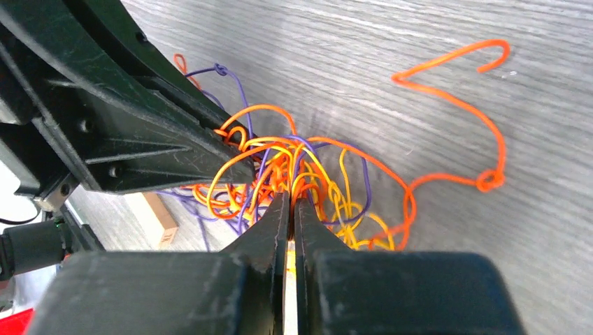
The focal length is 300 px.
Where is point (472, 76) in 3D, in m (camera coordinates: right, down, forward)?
(0.071, -0.038, 0.123)

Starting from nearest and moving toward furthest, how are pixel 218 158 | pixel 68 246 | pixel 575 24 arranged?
1. pixel 575 24
2. pixel 218 158
3. pixel 68 246

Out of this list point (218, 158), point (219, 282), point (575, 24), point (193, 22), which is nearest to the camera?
point (219, 282)

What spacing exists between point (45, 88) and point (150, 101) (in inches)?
1.46

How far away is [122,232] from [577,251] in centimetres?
37.6

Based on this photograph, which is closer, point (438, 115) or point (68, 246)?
point (438, 115)

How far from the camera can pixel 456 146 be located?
0.13m

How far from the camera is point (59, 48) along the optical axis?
107 mm

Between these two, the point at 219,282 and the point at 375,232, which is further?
the point at 375,232

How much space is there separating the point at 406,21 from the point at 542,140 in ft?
0.24

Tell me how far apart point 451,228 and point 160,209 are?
0.768 feet

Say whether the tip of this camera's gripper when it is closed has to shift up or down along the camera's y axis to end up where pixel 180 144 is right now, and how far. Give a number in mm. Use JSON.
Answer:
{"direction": "up", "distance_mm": 28}

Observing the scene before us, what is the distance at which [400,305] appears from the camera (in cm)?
3.1

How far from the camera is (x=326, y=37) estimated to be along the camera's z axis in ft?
0.53

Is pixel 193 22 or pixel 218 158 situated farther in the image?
pixel 193 22

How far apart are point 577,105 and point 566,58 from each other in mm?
17

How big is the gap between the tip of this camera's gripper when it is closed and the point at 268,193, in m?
0.01

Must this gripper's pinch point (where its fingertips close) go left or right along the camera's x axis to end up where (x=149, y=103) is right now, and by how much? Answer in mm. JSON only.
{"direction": "left", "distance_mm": 60}

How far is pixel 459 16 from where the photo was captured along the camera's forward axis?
0.407 feet

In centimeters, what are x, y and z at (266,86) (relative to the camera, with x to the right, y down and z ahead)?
(-2.0, -5.2, 19.1)

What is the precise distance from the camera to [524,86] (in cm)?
11.3

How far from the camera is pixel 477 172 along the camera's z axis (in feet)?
0.41

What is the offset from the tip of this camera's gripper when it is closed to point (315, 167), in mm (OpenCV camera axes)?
(12, -18, 9)

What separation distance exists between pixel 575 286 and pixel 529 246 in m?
0.02

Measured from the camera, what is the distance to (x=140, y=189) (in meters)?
0.16

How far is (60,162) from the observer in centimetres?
14.5

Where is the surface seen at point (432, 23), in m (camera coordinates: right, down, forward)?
(0.058, -0.063, 0.130)
